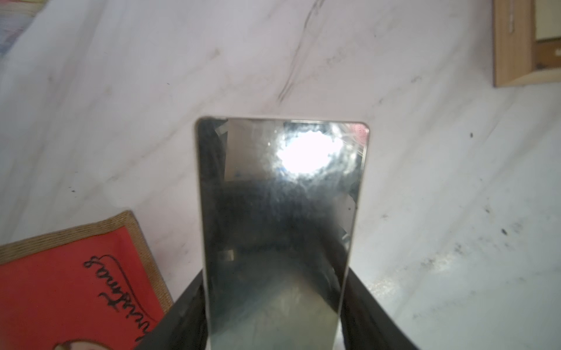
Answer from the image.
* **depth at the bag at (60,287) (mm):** 150
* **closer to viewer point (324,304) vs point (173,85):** point (324,304)
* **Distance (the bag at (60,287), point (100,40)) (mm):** 237
